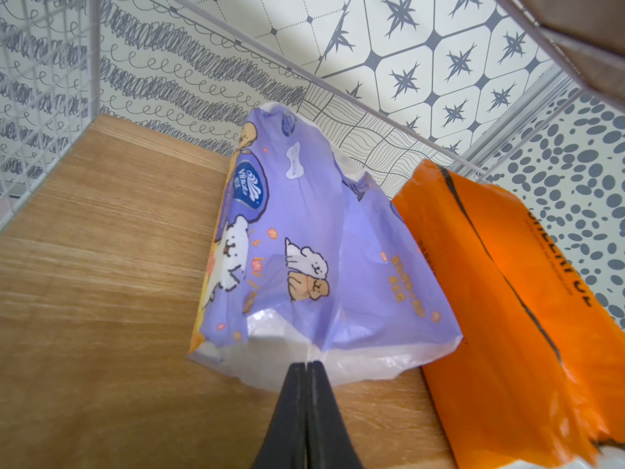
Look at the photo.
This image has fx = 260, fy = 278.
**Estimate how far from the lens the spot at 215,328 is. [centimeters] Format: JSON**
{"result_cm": 8.8}

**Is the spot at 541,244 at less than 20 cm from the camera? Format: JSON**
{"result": true}

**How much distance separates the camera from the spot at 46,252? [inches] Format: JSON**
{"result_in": 3.8}

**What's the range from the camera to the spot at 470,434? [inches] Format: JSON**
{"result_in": 4.7}

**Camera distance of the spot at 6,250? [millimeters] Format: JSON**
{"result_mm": 92}

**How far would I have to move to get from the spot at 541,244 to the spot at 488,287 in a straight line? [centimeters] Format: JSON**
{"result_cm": 4.4}

